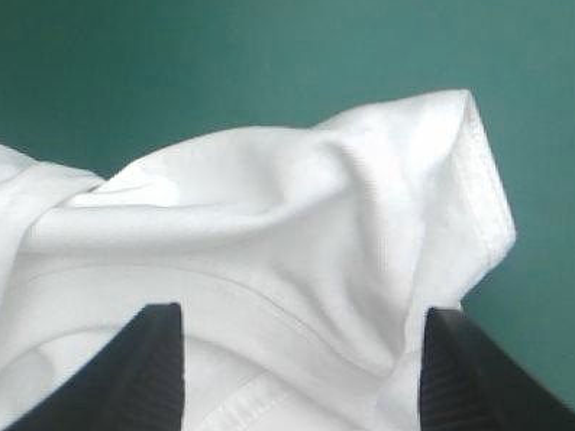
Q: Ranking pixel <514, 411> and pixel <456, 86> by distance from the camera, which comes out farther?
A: pixel <456, 86>
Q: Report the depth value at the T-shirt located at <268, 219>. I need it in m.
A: 0.210 m
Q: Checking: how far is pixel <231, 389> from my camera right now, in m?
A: 0.226 m
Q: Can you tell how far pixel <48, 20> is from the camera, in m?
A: 0.242 m
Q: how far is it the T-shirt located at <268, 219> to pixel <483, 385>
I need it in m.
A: 0.123 m
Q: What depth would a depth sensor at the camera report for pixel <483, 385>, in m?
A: 0.093 m
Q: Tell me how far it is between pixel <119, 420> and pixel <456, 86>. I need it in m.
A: 0.170 m
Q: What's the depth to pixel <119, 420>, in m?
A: 0.087 m
